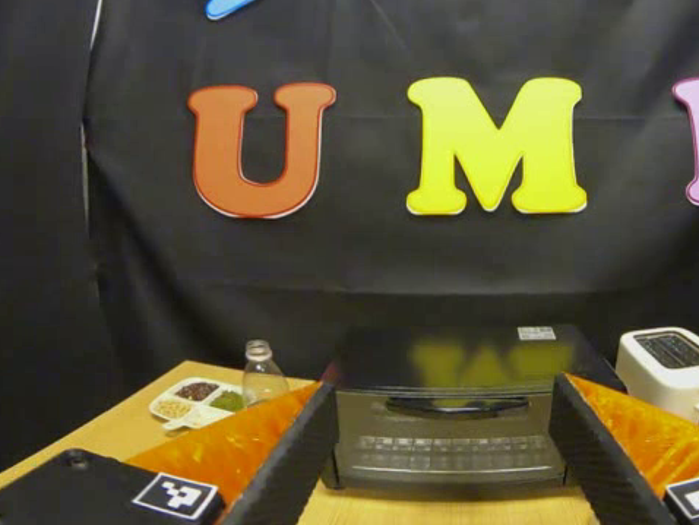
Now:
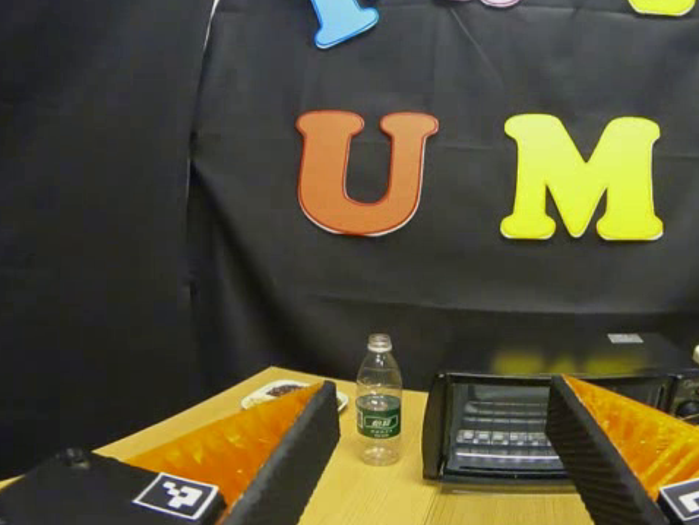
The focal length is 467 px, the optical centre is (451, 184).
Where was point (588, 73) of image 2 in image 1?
[501, 32]
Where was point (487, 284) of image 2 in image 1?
[396, 265]
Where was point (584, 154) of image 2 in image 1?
[496, 119]
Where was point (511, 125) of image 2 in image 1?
[414, 90]
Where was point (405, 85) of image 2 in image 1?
[301, 54]
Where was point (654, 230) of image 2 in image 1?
[576, 201]
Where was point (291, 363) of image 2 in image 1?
[206, 357]
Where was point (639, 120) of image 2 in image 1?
[558, 81]
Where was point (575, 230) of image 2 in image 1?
[488, 203]
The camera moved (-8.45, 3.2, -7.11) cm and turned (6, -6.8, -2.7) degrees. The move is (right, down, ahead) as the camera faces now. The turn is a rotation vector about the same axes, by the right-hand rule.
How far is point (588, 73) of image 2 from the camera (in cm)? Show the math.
In image 1: (501, 32)
Lens distortion: too large to triangulate
Estimated depth ≈ 95.0 cm
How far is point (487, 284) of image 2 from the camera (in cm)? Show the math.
In image 1: (396, 265)
Lens distortion: too large to triangulate
Estimated depth ≈ 89.1 cm
